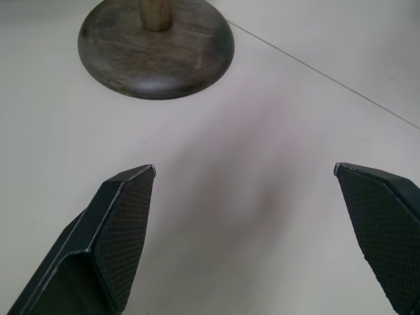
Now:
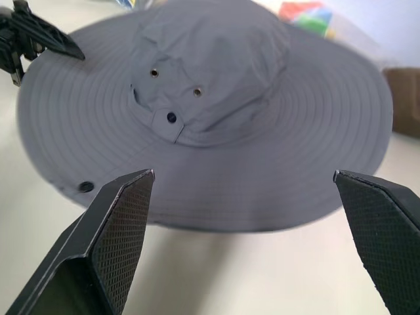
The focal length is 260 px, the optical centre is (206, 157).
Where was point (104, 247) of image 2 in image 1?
on the gripper
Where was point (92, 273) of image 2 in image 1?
on the gripper
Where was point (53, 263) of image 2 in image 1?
on the gripper
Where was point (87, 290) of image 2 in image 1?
on the gripper
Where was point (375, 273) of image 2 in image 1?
on the gripper
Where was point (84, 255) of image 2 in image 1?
on the gripper
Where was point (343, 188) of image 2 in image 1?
on the gripper
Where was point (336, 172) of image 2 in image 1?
on the gripper
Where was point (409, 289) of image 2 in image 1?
on the gripper
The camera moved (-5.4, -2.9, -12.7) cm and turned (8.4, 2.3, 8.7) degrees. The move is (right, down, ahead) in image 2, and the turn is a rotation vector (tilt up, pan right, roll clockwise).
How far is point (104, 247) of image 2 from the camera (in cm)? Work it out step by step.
Match in image 1: it moves with the camera, so can't triangulate
Depth by eye ≈ 6.2 cm
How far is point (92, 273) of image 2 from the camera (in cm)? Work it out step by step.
Match in image 1: it moves with the camera, so can't triangulate
Depth by eye ≈ 5.9 cm
